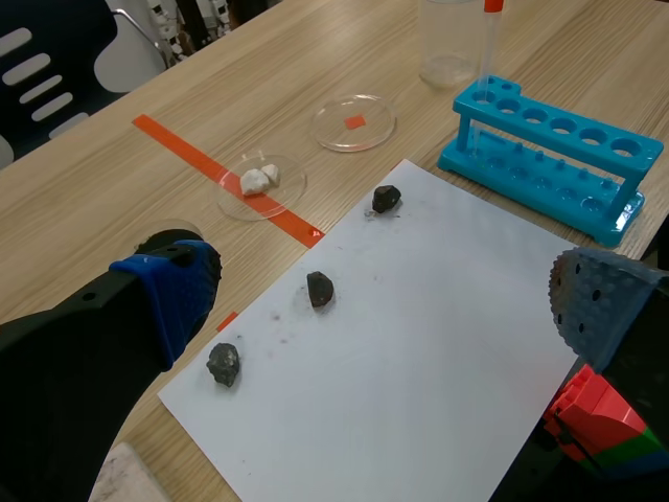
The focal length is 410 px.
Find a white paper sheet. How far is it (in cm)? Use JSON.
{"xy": [405, 392], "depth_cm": 27.6}
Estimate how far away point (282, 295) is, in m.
0.332
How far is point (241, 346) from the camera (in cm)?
31.0
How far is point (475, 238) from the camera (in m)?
0.341
